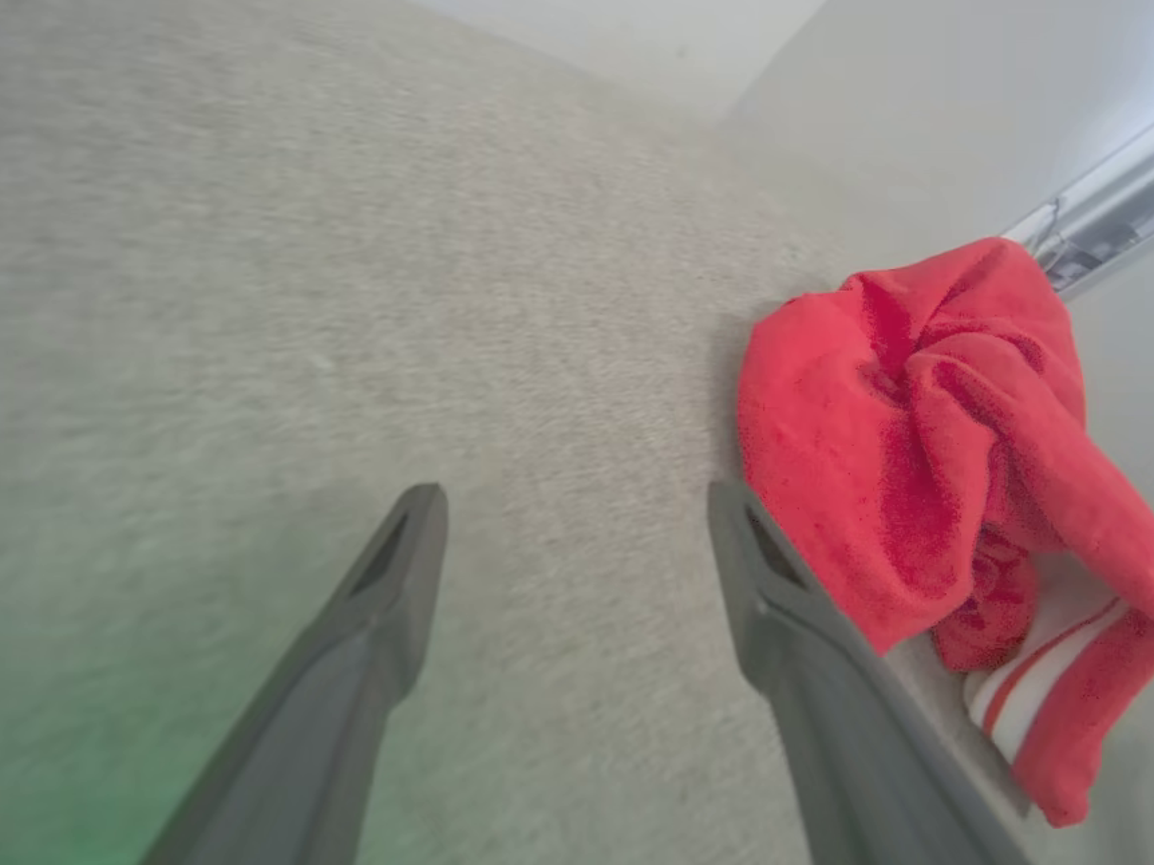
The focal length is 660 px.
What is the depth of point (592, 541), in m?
0.17
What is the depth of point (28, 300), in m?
0.12
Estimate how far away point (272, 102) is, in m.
0.19
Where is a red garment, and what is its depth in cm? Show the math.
Pixel: (924, 462)
Endpoints: (834, 293), (1129, 701)
Apparent span = √((1129 − 834)² + (701 − 293)²) = 503 px
Real span ≈ 15.8 cm
Depth = focal length × real span / apparent span = 660 × 15.8 / 503 = 20.7 cm
